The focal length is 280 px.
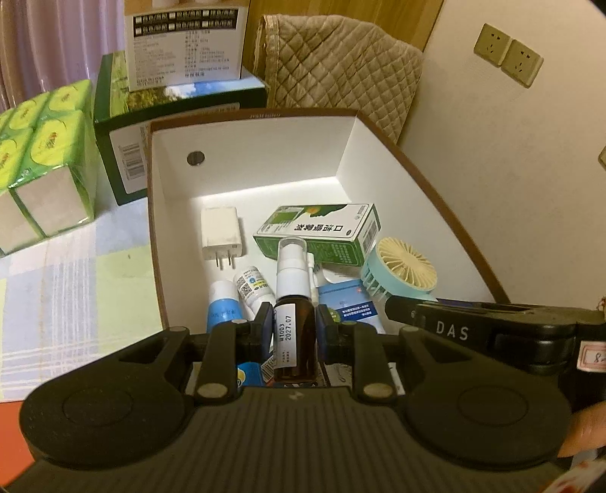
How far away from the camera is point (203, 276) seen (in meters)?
0.28

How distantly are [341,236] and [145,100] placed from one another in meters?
0.24

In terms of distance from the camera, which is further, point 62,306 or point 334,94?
point 334,94

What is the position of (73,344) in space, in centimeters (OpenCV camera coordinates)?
(-22.0, 10.3, 20.1)

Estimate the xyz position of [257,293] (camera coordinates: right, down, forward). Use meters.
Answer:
(-0.035, 0.047, 0.253)

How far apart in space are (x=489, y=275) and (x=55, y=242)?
47.0 centimetres

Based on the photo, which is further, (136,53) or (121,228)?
(121,228)

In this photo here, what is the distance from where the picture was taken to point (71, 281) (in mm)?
237

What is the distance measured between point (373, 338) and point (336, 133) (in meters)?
0.30

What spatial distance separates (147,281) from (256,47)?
1.420 ft

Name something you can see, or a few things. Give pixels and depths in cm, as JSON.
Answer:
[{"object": "box", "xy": [250, 167], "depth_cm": 33.4}, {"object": "bottle", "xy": [294, 334], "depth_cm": 13.2}]

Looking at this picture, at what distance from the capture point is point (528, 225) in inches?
19.31

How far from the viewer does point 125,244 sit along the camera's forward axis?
0.28 metres

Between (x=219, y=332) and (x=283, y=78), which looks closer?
(x=219, y=332)

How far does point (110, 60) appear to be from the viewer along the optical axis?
311 mm

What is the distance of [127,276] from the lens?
26.0cm

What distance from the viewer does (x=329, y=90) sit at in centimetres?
51.1

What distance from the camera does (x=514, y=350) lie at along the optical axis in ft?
0.27
